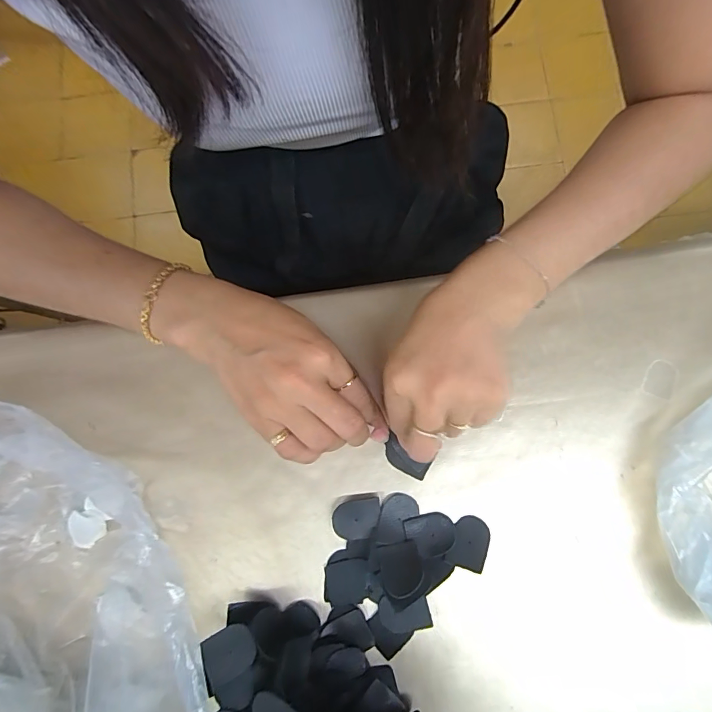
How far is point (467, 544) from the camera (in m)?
0.281
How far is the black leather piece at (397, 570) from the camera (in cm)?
26.8
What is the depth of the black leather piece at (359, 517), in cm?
28.6
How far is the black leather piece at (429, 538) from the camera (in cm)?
28.5
